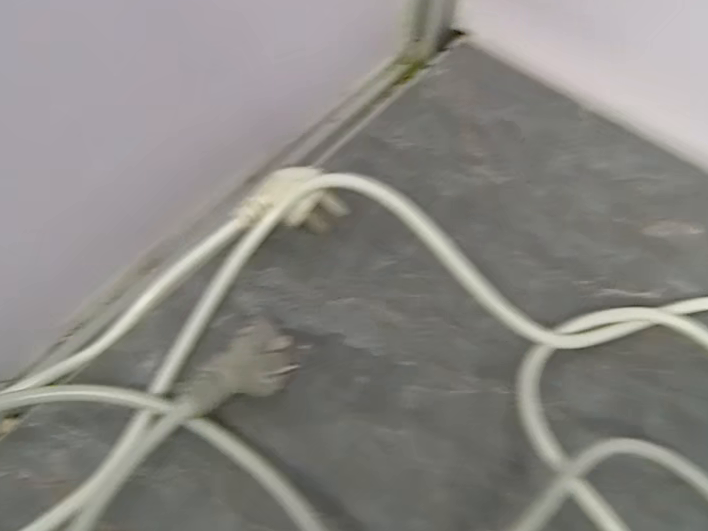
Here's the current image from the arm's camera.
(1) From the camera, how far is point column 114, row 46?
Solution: 33.8 centimeters
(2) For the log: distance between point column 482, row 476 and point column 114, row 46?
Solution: 26.7 centimeters
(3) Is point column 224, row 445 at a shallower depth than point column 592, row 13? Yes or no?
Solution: Yes
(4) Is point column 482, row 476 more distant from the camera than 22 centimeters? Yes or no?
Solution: Yes
